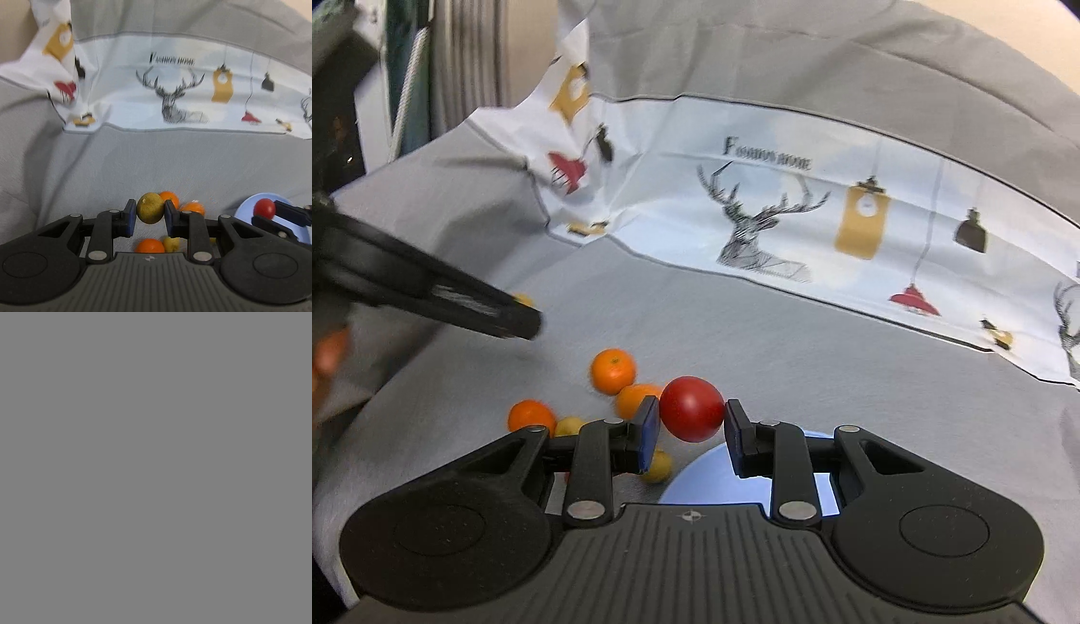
point x=885, y=42 z distance from camera (centimeters) = 33
depth to point x=913, y=256 (centimeters) = 44
point x=943, y=377 depth value (centimeters) = 33
depth reading for point x=480, y=377 (centimeters) = 30
